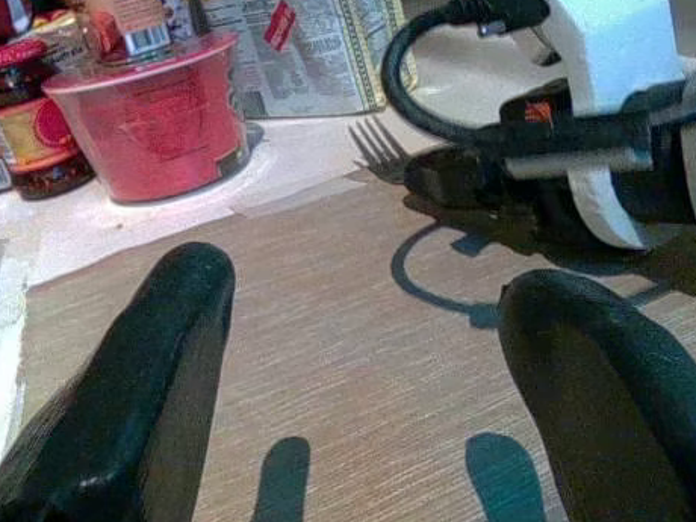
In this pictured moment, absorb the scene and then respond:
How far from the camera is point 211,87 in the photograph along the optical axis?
14.86 inches

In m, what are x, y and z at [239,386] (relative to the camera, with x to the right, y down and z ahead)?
(-0.038, 0.044, 0.213)

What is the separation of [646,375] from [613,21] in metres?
0.155

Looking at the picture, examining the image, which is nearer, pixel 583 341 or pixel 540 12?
pixel 583 341

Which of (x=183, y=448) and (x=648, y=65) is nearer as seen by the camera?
(x=183, y=448)

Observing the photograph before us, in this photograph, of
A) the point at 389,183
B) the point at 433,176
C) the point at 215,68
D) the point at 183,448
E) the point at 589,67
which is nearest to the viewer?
the point at 183,448

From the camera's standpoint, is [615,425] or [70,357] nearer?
[615,425]

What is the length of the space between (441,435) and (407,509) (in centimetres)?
2.6

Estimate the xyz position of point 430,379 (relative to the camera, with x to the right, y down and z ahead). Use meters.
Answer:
(0.026, 0.038, 0.201)

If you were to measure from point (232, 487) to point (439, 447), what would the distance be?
0.060 meters

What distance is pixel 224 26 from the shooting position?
1.571 feet

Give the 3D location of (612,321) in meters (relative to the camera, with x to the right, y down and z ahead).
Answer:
(0.034, 0.008, 0.080)

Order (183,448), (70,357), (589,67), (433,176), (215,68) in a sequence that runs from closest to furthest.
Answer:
(183,448) < (589,67) < (70,357) < (433,176) < (215,68)

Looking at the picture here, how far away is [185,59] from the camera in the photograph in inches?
14.04

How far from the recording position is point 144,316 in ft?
0.248

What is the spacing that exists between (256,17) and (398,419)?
36.9 cm

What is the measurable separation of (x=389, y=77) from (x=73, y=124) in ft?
0.862

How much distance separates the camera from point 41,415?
6.4 centimetres

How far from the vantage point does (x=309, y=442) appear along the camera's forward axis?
0.608 feet

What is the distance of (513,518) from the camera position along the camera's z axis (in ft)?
0.511

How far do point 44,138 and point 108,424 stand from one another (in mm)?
435

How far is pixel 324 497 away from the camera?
167mm

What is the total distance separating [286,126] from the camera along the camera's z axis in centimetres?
49.2
